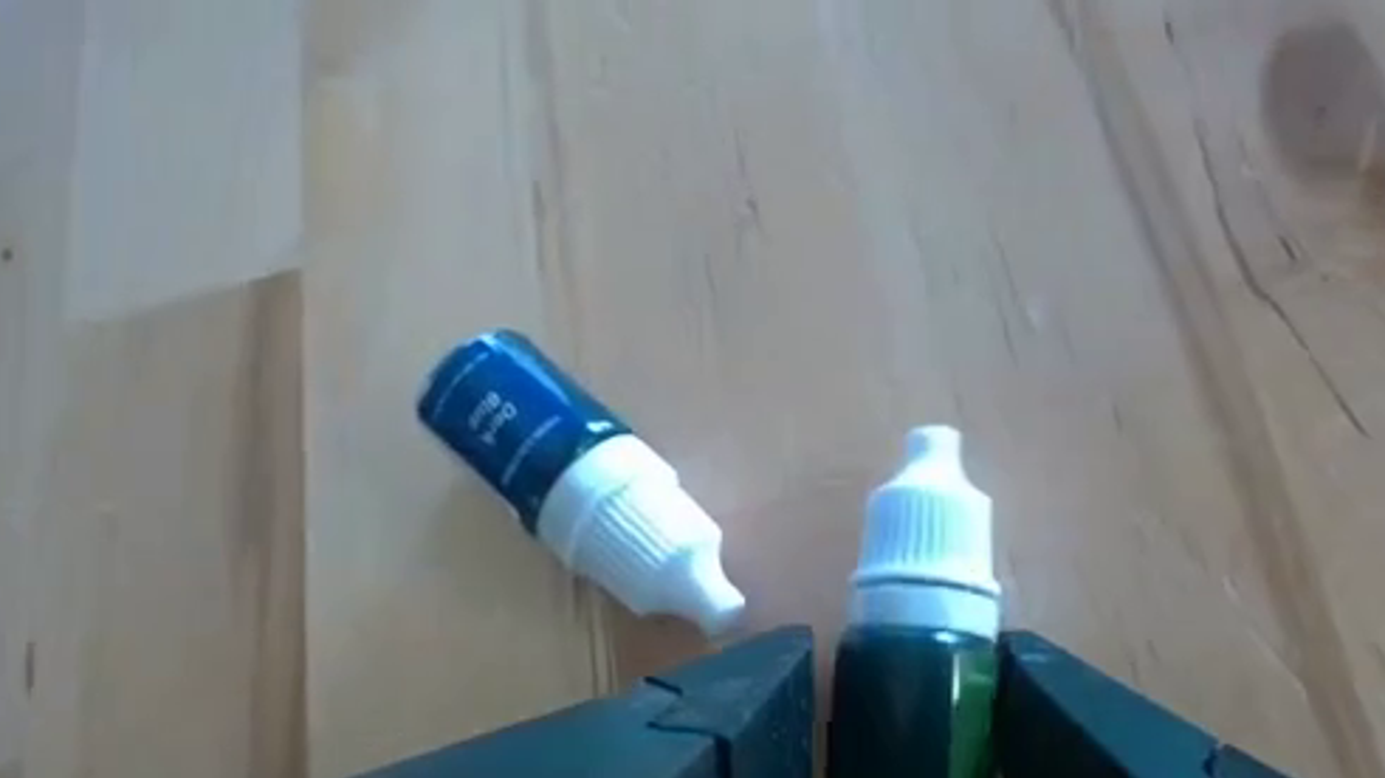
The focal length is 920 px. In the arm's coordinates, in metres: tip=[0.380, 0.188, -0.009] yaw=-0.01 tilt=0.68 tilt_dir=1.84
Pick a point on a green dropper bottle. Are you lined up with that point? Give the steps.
Green dropper bottle: pixel (918, 692)
Where the gripper would land if lowered straight down: (915, 667)
Error right in the image ≈ 0.001 m
Error up in the image ≈ -0.004 m
Image right, in the arm's axes = (cos(yaw), sin(yaw)) = (cos(-0.01), sin(-0.01)) = (1.000, -0.010)
Image up, in the arm's axes = (-sin(yaw), cos(yaw)) = (0.010, 1.000)
Move = error right × image right + error up × image up = 0.001 × (1.000, -0.010) + (-0.004) × (0.010, 1.000) = (0.001, -0.004) m
Target = tip + move = (0.380, 0.188) + (0.001, -0.004) = (0.381, 0.184) m
Distance to move = √(0.001² + (-0.004)²) = 0.004 m
Lined up (within 0.02 m)? 0.004 < 0.02, so yes
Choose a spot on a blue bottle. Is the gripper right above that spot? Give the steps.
Blue bottle: pixel (537, 446)
Where the gripper would land if lowered straight down: (915, 667)
Error right in the image ≈ -0.042 m
Error up in the image ≈ 0.026 m
Image right, in the arm's axes = (cos(yaw), sin(yaw)) = (cos(-0.01), sin(-0.01)) = (1.000, -0.010)
Image up, in the arm's axes = (-sin(yaw), cos(yaw)) = (0.010, 1.000)
Move = error right × image right + error up × image up = -0.042 × (1.000, -0.010) + 0.026 × (0.010, 1.000) = (-0.042, 0.026) m
Target = tip + move = (0.380, 0.188) + (-0.042, 0.026) = (0.338, 0.214) m
Distance to move = √((-0.042)² + 0.026²) = 0.049 m
Lined up (within 0.02 m)? 0.049 ≥ 0.02, so no
